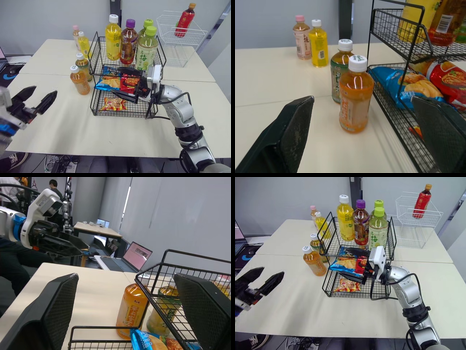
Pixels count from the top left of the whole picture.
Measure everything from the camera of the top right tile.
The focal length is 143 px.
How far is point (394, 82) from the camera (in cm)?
30.6
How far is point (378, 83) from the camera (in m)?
0.37
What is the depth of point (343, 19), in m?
0.77
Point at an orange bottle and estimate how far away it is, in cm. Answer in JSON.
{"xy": [356, 97], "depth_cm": 22.9}
